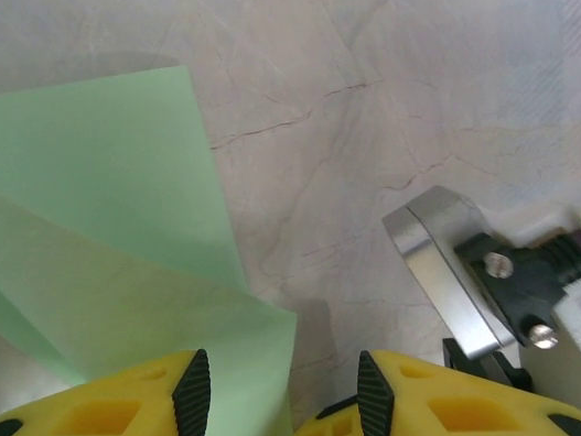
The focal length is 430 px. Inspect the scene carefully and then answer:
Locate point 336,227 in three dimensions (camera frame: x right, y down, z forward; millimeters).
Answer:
(18, 4, 172)

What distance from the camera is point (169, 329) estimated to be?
0.124 meters

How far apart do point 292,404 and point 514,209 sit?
10.4 centimetres

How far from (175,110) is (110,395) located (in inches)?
3.07

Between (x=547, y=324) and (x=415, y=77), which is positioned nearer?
(x=547, y=324)

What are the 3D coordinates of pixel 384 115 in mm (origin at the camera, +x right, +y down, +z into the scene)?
(41, -45, 190)

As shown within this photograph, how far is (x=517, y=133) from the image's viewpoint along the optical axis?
0.300 metres

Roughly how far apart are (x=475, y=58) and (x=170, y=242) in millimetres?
213

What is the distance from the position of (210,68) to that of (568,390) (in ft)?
0.432

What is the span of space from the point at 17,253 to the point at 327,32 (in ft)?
0.417

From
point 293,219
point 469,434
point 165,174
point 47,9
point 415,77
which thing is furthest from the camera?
point 415,77

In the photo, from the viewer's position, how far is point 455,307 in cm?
10.9

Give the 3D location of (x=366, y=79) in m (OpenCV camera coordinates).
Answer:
(0.032, -0.058, 0.179)

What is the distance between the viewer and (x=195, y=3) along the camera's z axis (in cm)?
12.2

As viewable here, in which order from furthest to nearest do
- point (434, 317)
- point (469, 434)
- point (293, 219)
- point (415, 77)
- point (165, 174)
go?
1. point (434, 317)
2. point (415, 77)
3. point (293, 219)
4. point (165, 174)
5. point (469, 434)

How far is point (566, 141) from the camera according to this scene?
37.9 cm

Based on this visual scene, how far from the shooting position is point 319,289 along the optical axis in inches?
6.58

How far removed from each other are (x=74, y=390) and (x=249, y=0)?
0.393ft

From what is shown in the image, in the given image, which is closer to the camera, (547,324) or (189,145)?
(547,324)

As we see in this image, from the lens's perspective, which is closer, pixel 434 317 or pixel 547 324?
pixel 547 324

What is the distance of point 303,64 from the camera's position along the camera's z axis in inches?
6.05

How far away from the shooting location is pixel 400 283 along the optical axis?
0.207m

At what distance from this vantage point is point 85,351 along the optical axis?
10.8cm
